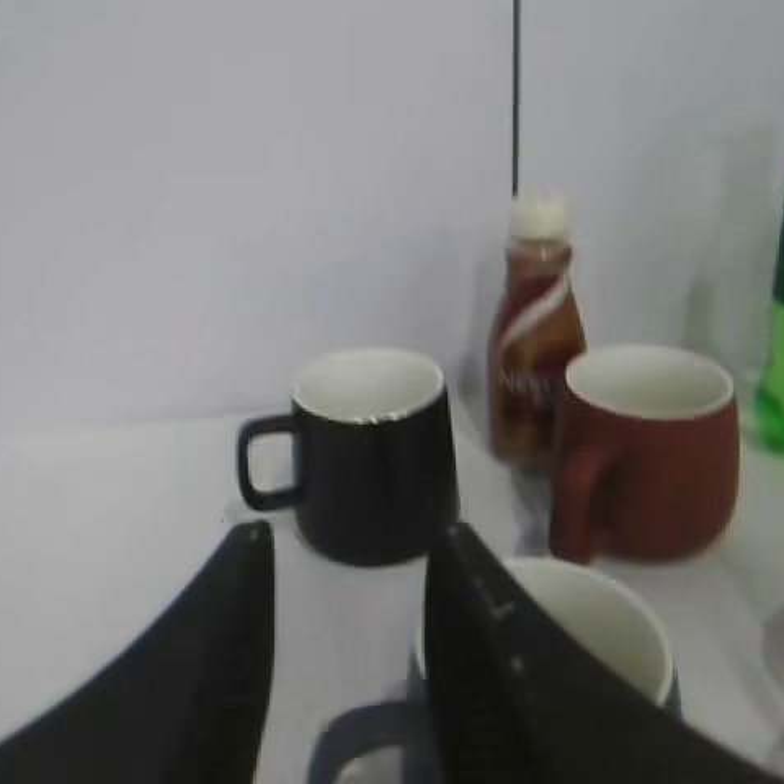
Operator: Would a gripper entering from the right border of the photo reach the cup sooner than one entering from the left border?
1: yes
2: no
Robot: 1
Operator: If the gripper slid straight sideways into the cup, which side of the cup, as the camera sees it, would not take the hit, left or right?
1: right
2: left
Robot: 1
